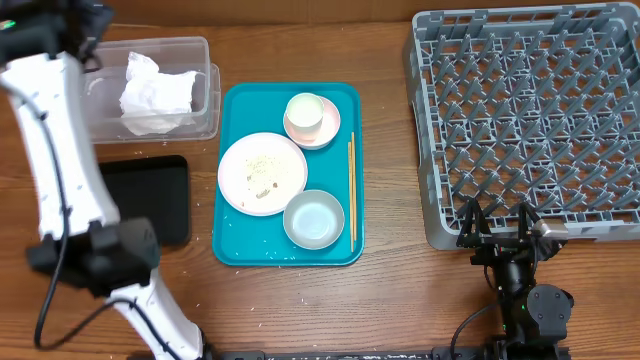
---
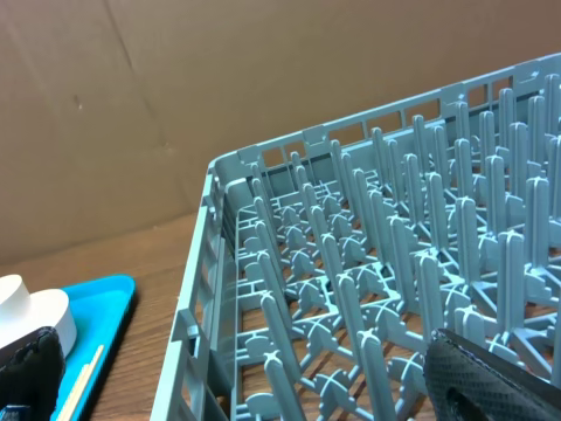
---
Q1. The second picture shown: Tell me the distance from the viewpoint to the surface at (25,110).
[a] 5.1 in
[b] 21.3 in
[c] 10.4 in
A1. b

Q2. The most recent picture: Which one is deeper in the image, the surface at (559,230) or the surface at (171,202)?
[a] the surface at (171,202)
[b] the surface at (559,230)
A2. a

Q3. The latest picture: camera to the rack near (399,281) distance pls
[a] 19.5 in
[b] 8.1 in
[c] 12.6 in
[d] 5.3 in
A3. c

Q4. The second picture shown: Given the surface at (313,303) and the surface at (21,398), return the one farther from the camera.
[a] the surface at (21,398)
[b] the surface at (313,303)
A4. b

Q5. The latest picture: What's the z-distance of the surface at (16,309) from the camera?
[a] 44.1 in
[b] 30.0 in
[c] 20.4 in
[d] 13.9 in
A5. d

